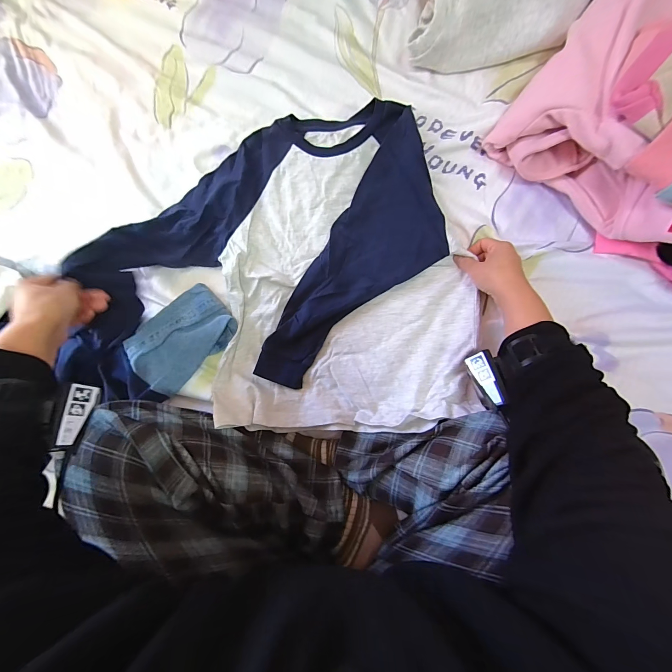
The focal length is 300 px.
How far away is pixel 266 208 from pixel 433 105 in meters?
0.306

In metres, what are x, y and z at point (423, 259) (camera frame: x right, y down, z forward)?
(0.128, -0.112, 0.443)

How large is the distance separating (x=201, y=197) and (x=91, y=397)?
352 millimetres

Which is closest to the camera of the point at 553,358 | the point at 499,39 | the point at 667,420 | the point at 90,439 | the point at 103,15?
the point at 553,358

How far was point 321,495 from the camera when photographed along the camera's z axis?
402 mm

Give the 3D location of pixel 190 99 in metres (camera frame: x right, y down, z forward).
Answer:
(-0.251, -0.406, 0.517)

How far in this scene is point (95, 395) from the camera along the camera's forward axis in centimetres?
31.9

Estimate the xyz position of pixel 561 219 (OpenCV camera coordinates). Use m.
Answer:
(0.323, -0.166, 0.431)

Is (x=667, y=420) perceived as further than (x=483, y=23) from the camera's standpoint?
No

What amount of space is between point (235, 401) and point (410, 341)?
10.68 inches

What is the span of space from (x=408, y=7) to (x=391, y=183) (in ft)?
0.993

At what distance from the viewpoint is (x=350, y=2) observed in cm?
49.5

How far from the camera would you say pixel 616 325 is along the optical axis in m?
0.400

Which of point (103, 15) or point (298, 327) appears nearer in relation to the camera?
point (298, 327)

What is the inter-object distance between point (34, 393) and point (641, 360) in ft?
2.274

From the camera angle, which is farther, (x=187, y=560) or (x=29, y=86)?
(x=29, y=86)

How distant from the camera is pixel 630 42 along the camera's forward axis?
0.337m

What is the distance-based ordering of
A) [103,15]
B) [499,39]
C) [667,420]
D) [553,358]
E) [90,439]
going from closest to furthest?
[553,358] → [90,439] → [667,420] → [499,39] → [103,15]

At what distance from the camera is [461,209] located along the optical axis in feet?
1.465

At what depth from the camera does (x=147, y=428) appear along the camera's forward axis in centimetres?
35.2

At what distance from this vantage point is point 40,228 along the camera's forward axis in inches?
21.36

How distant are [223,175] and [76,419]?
41.3cm

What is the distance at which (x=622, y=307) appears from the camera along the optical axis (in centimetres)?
40.5
